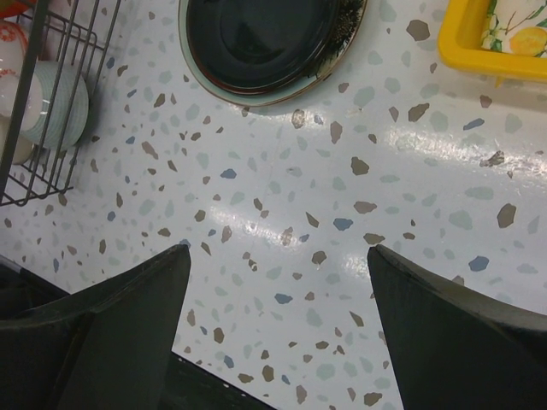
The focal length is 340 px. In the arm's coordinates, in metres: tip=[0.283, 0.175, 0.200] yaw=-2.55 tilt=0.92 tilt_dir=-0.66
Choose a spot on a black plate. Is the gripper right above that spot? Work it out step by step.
Black plate: pixel (251, 46)
Where the gripper would land: (354, 225)
Offset right in the image ≈ -0.092 m
Offset up in the image ≈ 0.173 m
Image right, in the arm's axes = (cos(yaw), sin(yaw)) = (cos(-2.55), sin(-2.55)) = (-0.830, -0.558)
Image up, in the arm's axes = (-sin(yaw), cos(yaw)) = (0.558, -0.830)
Move = offset right · image right + offset up · image up = -0.092 · (-0.830, -0.558) + 0.173 · (0.558, -0.830) = (0.173, -0.092) m
New position = tip + move = (0.283, 0.175) + (0.173, -0.092) = (0.456, 0.083) m
Length of the move = √(0.173² + (-0.092)²) = 0.196 m
Lined up (within 0.02 m)? 0.196 ≥ 0.02, so no
